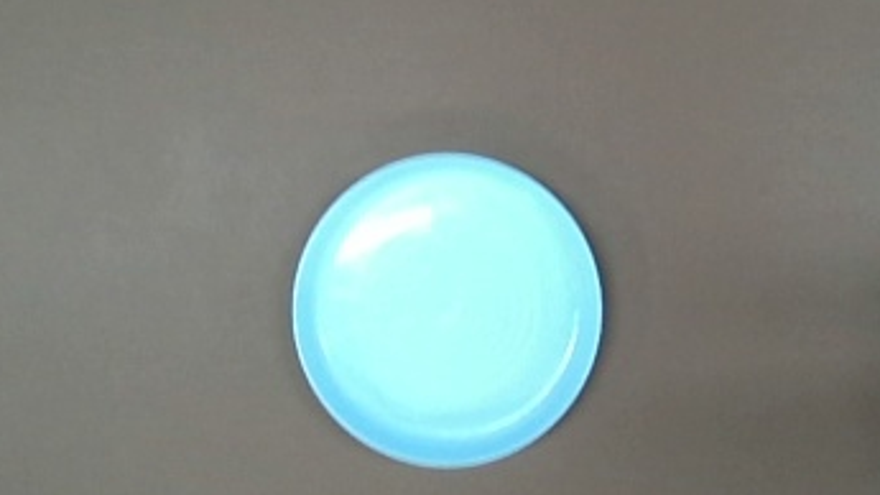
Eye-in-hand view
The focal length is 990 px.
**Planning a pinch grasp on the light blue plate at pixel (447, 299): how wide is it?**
Probably around 18.4 cm.

